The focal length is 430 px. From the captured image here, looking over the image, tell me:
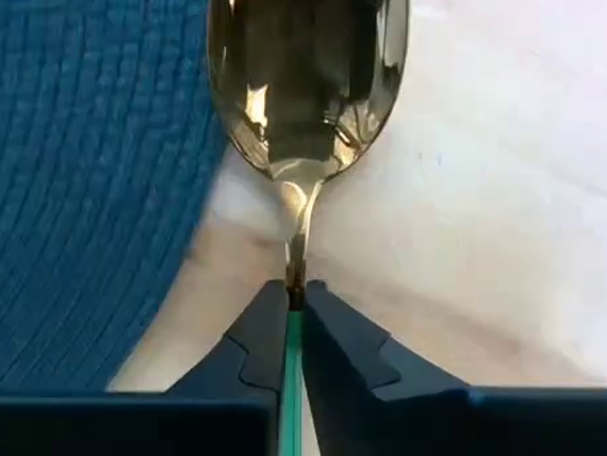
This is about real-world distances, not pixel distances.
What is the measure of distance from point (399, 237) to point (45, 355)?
0.104 metres

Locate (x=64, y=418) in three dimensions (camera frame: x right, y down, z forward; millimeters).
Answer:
(-19, 15, 32)

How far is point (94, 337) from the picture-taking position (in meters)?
0.115

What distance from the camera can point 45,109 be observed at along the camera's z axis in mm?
107

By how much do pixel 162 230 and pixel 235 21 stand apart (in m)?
0.054

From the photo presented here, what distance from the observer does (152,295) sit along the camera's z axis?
11.4 cm

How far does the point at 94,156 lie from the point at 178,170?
0.023m

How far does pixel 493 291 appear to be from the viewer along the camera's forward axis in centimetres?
11.6

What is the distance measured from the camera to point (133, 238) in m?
0.112

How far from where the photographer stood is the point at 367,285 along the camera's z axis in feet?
0.379

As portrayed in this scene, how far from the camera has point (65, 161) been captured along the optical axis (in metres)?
0.109

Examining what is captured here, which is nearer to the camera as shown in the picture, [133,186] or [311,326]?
[311,326]

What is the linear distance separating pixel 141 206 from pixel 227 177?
2.4cm

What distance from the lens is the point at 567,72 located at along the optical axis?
0.359 ft

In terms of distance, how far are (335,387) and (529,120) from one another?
3.25 inches

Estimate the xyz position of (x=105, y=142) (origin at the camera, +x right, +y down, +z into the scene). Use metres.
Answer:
(-0.052, -0.022, 0.109)

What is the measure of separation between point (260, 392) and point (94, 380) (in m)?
0.083

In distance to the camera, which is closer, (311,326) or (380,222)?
(311,326)

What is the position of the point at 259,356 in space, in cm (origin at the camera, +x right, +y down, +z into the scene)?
(-0.7, 2.0, 6.6)

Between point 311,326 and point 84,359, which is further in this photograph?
point 84,359

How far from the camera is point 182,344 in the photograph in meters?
0.117
